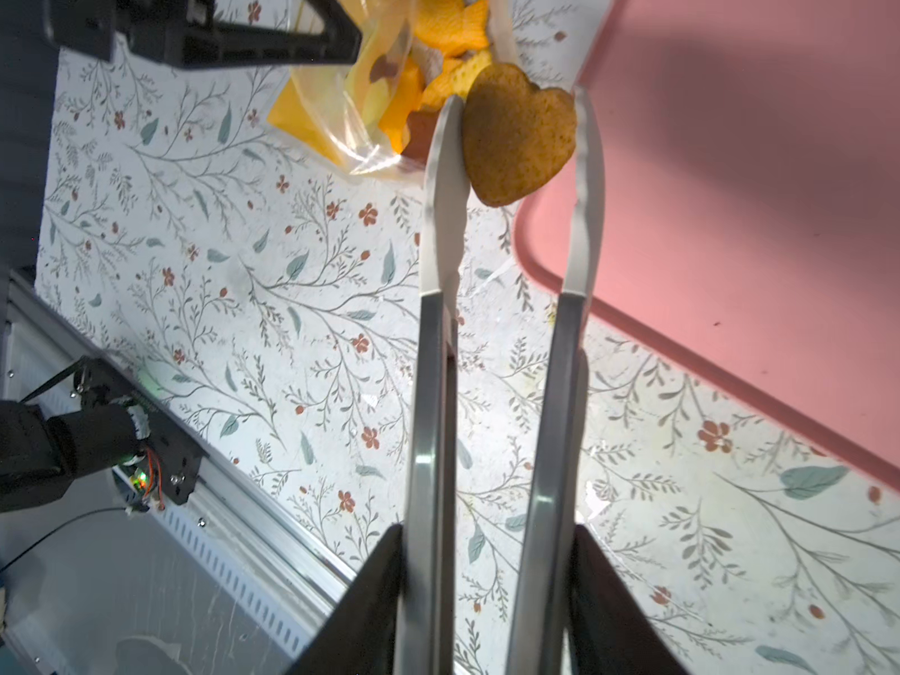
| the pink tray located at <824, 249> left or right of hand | Right |
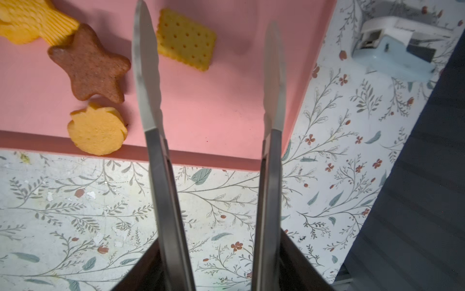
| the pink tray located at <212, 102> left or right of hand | Left |
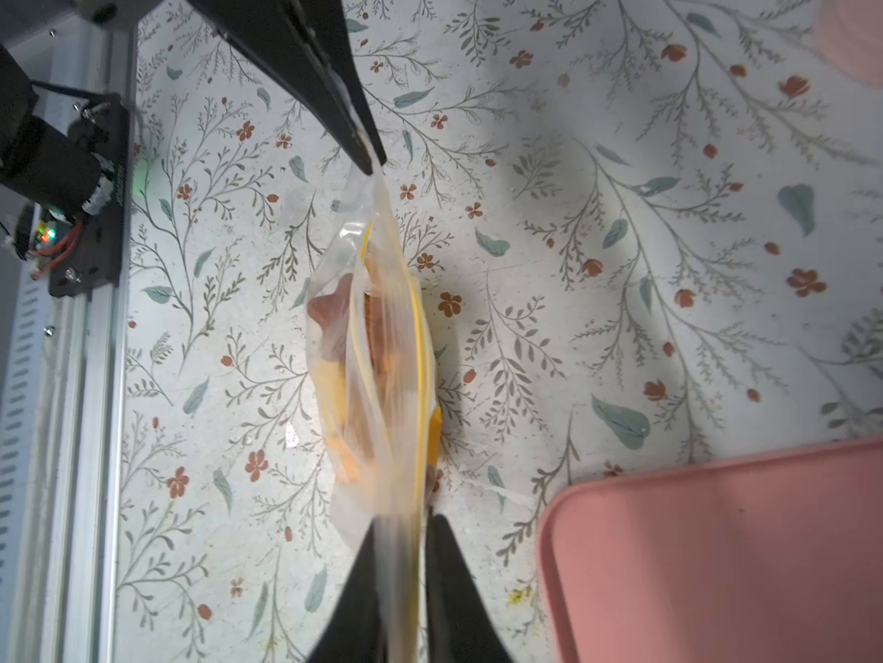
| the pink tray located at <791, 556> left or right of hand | Right |
